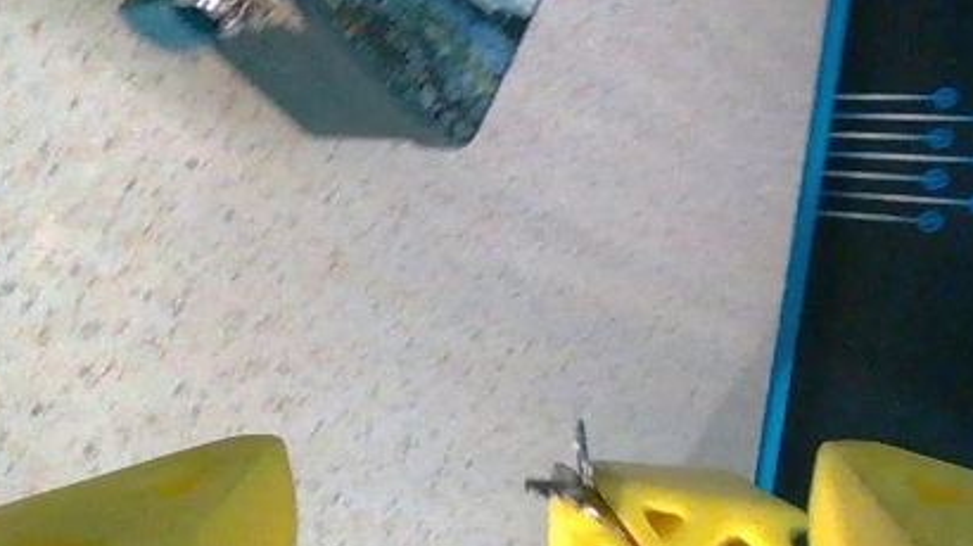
1. Imagine a barrier running down the right edge of the frame. Which would be nearer to it sideways, the tiny padlock located at (172, 13) or the key located at (577, 478)?
The key.
2. Is pulling the tiny padlock located at (172, 13) to the right in the photo a way to move it away from the key located at (577, 478)?
No.
3. If a radar at the camera scanned the scene, which of the key located at (577, 478) or the tiny padlock located at (172, 13) would give the shorter echo delay?
The key.
